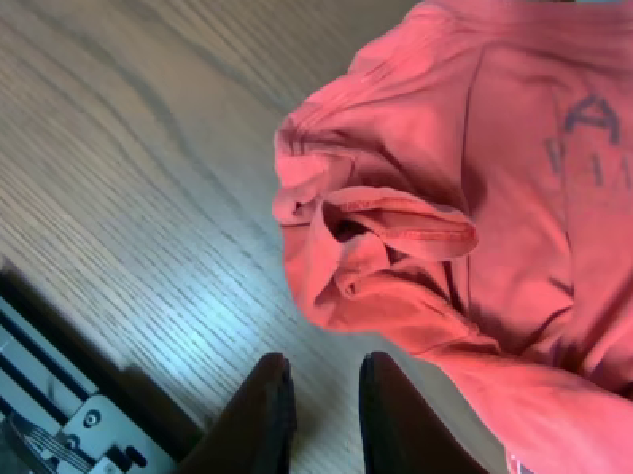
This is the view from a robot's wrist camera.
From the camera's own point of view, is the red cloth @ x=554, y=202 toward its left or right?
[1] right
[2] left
[1]
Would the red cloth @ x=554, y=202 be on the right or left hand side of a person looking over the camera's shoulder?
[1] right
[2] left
[1]
